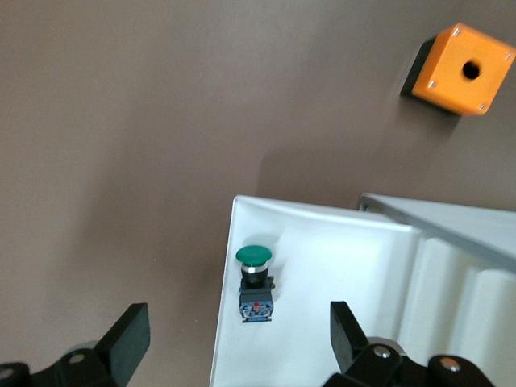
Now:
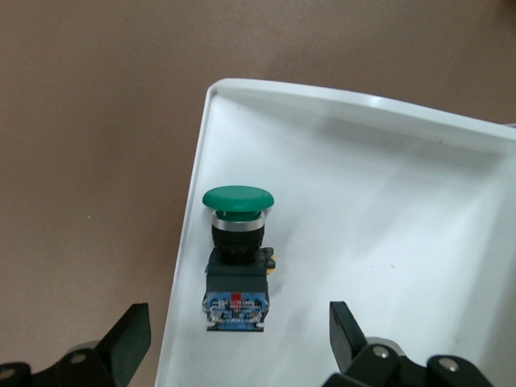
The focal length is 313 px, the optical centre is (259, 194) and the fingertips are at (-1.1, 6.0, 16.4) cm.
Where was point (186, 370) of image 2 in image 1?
[229, 346]
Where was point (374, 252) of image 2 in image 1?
[329, 274]
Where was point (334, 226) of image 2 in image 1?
[306, 262]
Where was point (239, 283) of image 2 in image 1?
[257, 297]
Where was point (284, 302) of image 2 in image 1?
[281, 304]
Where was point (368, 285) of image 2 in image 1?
[328, 292]
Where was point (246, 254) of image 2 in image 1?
[259, 282]
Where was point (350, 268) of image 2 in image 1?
[316, 283]
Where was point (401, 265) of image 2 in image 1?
[343, 280]
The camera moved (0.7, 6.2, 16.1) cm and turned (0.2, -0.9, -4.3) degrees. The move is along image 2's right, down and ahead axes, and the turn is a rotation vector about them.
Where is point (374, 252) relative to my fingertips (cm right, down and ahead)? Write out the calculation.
In image 1: (329, 274)
Lens distortion: small
Without the rotation = (329, 274) rotated by (-0.2, 0.9, 4.3) degrees = (328, 281)
Parallax in x = 328 - 374 = -46 px
Pixels from centre = 328 - 259 = 69 px
Depth = (focal length * move right - pixels from centre * move ahead) / parallax = (313 * 0.7 - 69 * 16.1) / (-46) = (219.1 - 1110.9) / (-46) = -891.8 / (-46) = 19.4 cm
Right of the camera = (x - centre x) * depth / focal length = (374 - 259) * 19.4 / 313 = 7.1 cm
Down from the camera = (y - centre y) * depth / focal length = (252 - 194) * 19.4 / 313 = 3.6 cm
Offset = (right, down, depth) - fingertips = (7.1, 3.6, 19.4) - (-1.1, 6.0, 16.4) = (8.2, -2.4, 3.0) cm
Between the fingers? no
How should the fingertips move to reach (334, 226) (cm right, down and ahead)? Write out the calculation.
In image 1: (306, 262)
Lens distortion: small
Without the rotation = (306, 262) rotated by (-0.2, 0.9, 4.3) degrees = (306, 267)
Parallax in y = 267 - 226 = 41 px
Pixels from centre = 267 - 194 = 73 px
Depth = (focal length * move down - pixels from centre * move ahead) / parallax = (313 * 6.2 - 73 * 16.1) / 41 = (1940.6 - 1175.3) / 41 = 765.3 / 41 = 18.7 cm
Right of the camera = (x - centre x) * depth / focal length = (334 - 259) * 18.7 / 313 = 4.5 cm
Down from the camera = (y - centre y) * depth / focal length = (226 - 194) * 18.7 / 313 = 1.9 cm
Offset = (right, down, depth) - fingertips = (4.5, 1.9, 18.7) - (-1.1, 6.0, 16.4) = (5.6, -4.1, 2.3) cm
Between the fingers? no
